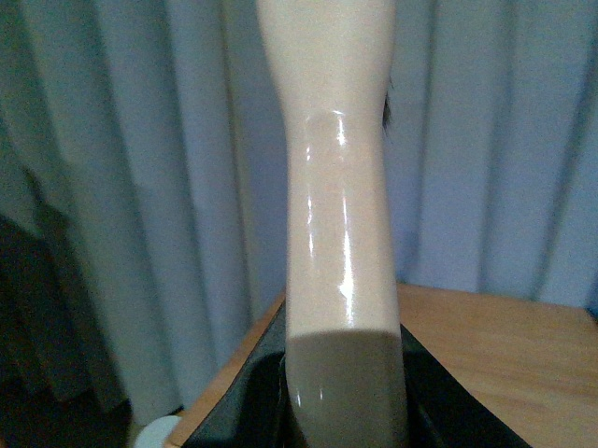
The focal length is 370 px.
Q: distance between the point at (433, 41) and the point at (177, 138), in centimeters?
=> 43.7 cm
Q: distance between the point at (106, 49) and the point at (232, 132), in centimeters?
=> 22.9 cm
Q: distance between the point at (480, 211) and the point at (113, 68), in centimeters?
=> 63.1 cm
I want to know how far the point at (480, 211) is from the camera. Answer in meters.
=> 0.593 m
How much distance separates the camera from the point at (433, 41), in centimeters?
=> 51.6 cm
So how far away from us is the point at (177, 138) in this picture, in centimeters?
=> 65.5 cm
